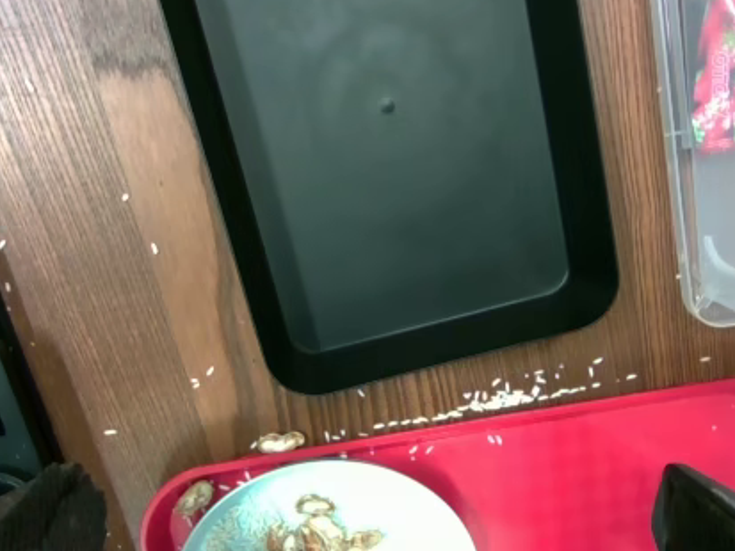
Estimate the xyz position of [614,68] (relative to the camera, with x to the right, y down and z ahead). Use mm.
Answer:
(136, -114, 317)

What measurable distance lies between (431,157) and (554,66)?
82 millimetres

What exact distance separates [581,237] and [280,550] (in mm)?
257

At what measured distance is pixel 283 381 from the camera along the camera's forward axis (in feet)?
1.08

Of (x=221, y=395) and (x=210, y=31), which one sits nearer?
(x=210, y=31)

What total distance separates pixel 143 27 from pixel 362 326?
0.20m

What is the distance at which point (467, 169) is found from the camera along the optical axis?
12.64 inches

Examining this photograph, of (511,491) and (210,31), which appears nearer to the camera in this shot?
(210,31)

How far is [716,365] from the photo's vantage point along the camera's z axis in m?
0.35

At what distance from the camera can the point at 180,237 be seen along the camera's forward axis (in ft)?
1.05

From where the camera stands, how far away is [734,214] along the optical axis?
0.31 m

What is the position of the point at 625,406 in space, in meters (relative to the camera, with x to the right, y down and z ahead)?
(0.160, 0.081, 0.352)

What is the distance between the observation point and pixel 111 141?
12.15 inches

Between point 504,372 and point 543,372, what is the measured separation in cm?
2.4

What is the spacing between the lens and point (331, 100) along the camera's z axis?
0.31 m

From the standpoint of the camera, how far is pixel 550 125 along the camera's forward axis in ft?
1.05

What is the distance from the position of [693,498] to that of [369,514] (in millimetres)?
292

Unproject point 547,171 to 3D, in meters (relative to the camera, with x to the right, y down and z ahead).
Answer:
(0.101, -0.058, 0.324)

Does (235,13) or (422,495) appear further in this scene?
(422,495)

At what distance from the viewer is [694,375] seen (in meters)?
0.35

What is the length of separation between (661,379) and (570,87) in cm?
18.5
